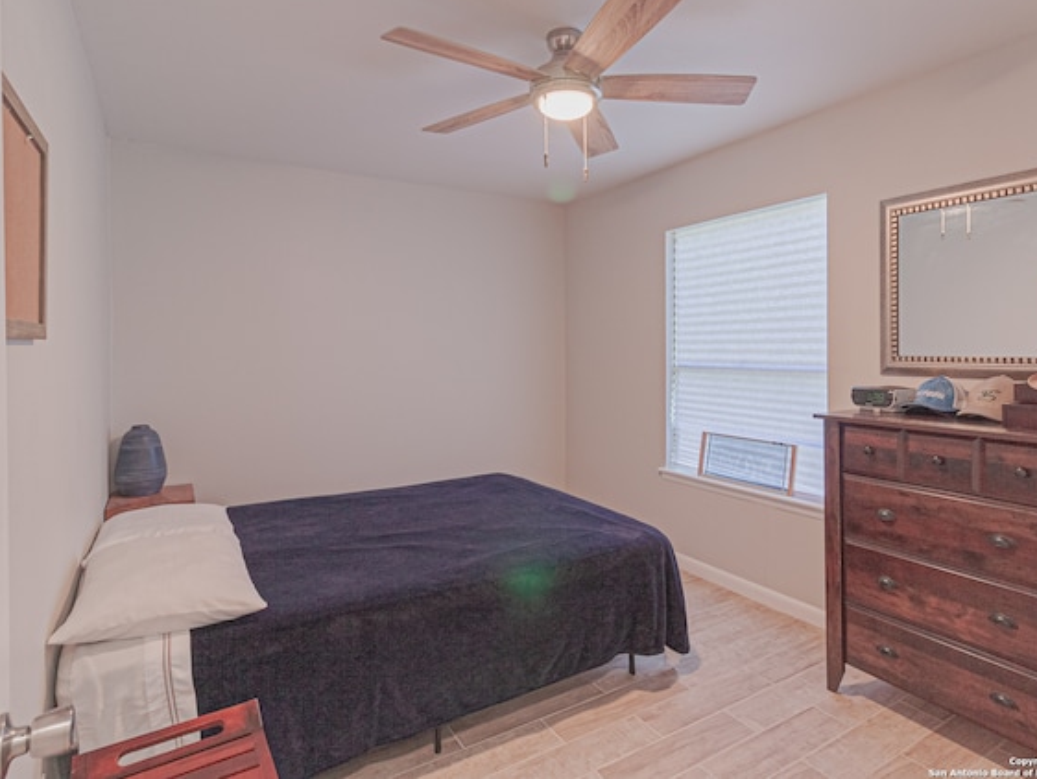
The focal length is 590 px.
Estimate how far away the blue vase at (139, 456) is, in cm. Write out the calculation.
Edge pixels: (138, 424), (138, 497)
True size: about 36.4 cm
Size in pixels = 497 - 424 = 73 px
Depth = focal length * true size / size in pixels = 590 * 36.4 / 73 = 294.2 cm
